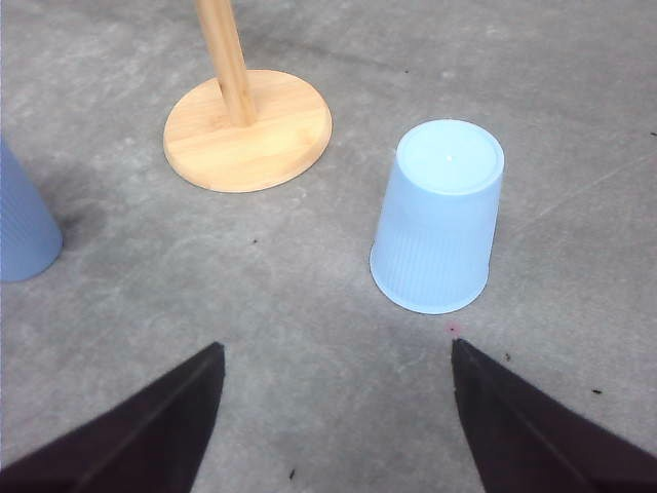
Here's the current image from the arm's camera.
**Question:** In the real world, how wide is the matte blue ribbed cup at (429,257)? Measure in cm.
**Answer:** 6.6 centimeters

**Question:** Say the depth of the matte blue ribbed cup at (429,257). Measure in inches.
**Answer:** 10.8 inches

